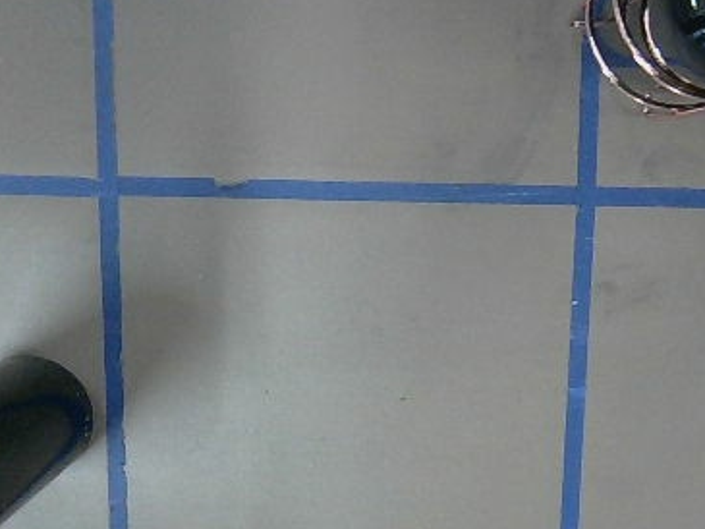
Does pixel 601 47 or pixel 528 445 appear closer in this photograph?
pixel 601 47

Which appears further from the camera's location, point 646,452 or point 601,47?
point 646,452

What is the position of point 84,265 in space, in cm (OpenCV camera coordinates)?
(-13.8, 0.1, 48.2)

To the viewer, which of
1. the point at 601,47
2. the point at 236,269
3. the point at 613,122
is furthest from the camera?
the point at 236,269

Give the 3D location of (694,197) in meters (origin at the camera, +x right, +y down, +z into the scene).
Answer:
(0.175, -0.035, 0.445)

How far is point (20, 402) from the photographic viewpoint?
431 mm

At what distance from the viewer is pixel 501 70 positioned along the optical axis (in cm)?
44.8

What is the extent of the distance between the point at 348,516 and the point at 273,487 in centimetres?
4.4

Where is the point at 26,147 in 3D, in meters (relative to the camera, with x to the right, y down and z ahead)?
(-0.164, -0.059, 0.477)

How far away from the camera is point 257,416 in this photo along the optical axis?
1.580 ft

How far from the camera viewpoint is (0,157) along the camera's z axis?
0.479 m

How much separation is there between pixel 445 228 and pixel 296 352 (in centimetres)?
10.2

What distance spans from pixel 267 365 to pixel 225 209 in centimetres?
8.4

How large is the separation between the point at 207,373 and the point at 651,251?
242mm

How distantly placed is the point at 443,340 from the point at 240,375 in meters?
0.109

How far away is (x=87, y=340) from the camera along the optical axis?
487 millimetres

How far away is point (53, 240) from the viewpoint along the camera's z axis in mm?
482

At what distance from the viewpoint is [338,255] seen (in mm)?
467

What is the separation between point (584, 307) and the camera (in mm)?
457

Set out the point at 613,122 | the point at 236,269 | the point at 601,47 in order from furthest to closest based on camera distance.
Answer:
the point at 236,269
the point at 613,122
the point at 601,47

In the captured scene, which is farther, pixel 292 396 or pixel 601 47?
pixel 292 396

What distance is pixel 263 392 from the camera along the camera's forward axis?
0.480m

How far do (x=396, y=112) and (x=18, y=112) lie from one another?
0.190 m
